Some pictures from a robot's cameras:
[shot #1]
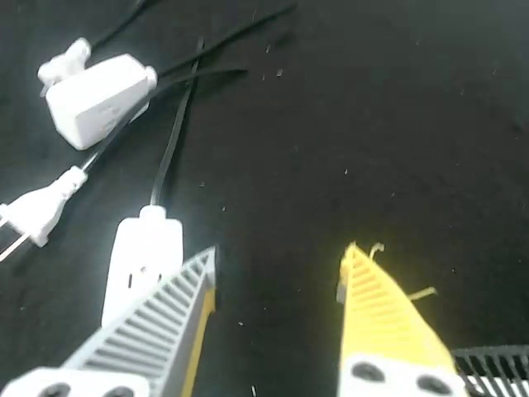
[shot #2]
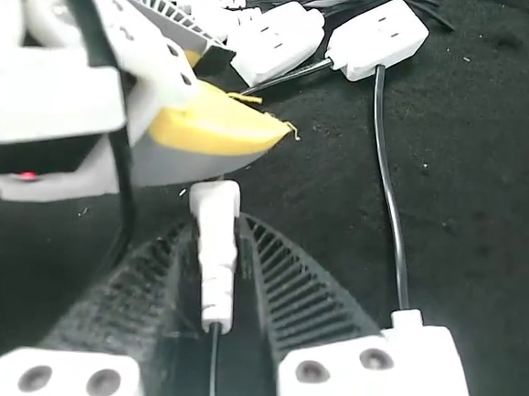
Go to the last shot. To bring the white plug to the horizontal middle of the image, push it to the left.
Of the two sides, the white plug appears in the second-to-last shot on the left.
